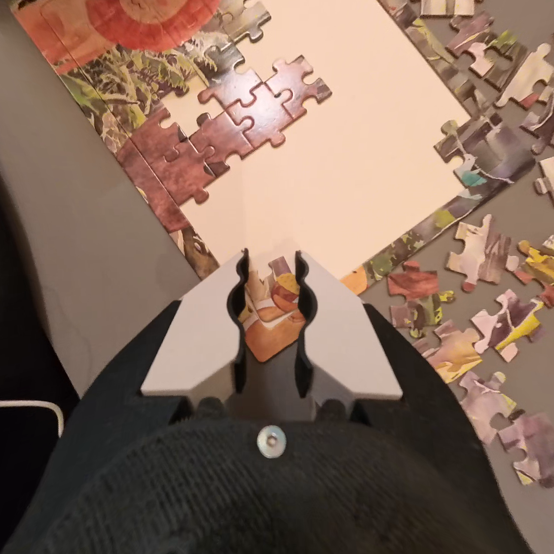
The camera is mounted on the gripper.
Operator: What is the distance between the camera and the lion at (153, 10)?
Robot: It's about 16.3 cm away.
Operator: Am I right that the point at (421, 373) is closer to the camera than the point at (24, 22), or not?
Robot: yes
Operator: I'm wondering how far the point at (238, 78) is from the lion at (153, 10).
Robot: Approximately 7.8 cm.
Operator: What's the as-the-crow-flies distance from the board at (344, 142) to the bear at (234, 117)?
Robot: My estimate is 7.5 cm.
